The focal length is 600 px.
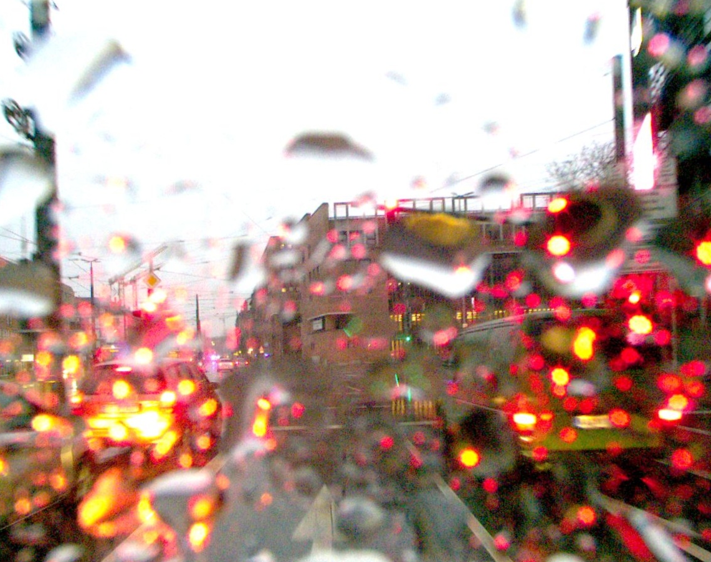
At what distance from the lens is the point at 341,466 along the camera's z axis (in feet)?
25.1

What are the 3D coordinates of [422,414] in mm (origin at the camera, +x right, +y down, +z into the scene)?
(687, 1359, 6145)

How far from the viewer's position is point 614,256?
2153 centimetres

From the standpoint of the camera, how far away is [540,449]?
238 inches

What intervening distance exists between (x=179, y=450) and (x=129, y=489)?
0.83 metres

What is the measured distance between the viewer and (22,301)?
11.0 meters

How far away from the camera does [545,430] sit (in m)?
6.07

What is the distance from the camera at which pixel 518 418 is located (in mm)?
6155

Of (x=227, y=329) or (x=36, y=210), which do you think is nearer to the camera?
(x=36, y=210)

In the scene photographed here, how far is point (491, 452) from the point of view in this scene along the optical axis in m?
6.11

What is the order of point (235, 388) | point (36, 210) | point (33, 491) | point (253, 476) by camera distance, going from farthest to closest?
point (36, 210) > point (235, 388) > point (253, 476) > point (33, 491)

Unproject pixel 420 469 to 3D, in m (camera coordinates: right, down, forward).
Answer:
(0.80, 2.33, 7.38)

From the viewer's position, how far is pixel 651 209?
2152 cm

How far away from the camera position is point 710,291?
67.9 ft

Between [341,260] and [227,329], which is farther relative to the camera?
[341,260]

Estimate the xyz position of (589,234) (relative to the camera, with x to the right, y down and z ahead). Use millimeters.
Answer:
(8209, -1533, 22009)

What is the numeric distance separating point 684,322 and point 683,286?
3.90 feet

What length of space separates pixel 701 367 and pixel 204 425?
60.3ft

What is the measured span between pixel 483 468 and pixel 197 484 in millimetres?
3297

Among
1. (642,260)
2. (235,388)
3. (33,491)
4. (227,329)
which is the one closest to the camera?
(33,491)

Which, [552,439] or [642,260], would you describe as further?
[642,260]

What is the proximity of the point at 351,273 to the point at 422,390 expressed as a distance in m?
69.7

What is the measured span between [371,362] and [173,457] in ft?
220
